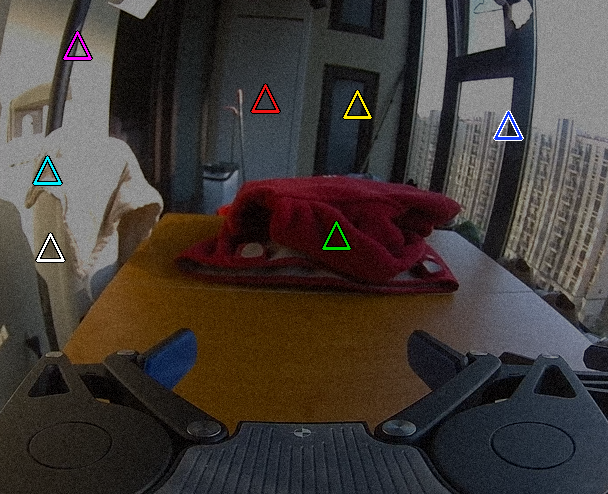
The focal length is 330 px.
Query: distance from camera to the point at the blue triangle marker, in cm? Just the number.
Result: 119.6
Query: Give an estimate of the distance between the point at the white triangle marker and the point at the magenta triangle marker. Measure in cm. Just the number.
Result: 29.4
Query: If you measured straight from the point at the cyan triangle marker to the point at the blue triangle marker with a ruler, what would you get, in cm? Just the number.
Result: 157.3
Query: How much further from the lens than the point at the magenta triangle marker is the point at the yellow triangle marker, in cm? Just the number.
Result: 212.1
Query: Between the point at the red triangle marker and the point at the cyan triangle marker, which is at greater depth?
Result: point at the red triangle marker
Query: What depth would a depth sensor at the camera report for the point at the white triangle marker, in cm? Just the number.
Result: 36.6
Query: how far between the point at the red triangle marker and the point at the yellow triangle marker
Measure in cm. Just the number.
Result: 72.6
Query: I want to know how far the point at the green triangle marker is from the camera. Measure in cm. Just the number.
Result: 37.0
